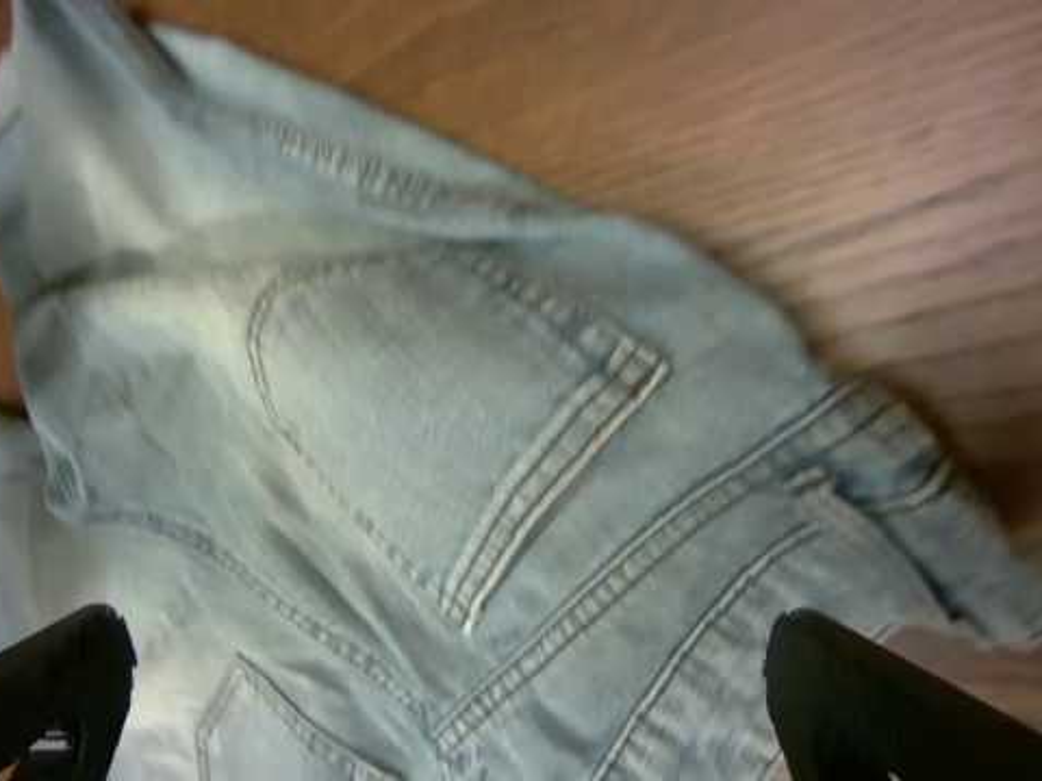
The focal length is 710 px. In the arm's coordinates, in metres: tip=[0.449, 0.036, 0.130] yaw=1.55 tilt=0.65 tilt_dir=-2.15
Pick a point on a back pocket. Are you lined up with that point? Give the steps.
Back pocket: at (454, 413)
Going straight down, the gripper lands at: (693, 469)
Error right in the image ≈ -0.081 m
Error up in the image ≈ 0.010 m
Image right, in the arm's axes = (cos(yaw), sin(yaw)) = (cos(1.55), sin(1.55)) = (0.021, 1.000)
Image up, in the arm's axes = (-sin(yaw), cos(yaw)) = (-1.000, 0.021)
Move = error right * image right + error up * image up = -0.081 * (0.021, 1.000) + 0.010 * (-1.000, 0.021) = (-0.012, -0.081) m
Target = tip + move = (0.449, 0.036) + (-0.012, -0.081) = (0.437, -0.045) m
Length of the move = sqrt((-0.012)^2 + (-0.081)^2) = 0.082 m
Lined up (within 0.02 m)? 0.082 >= 0.02, so no
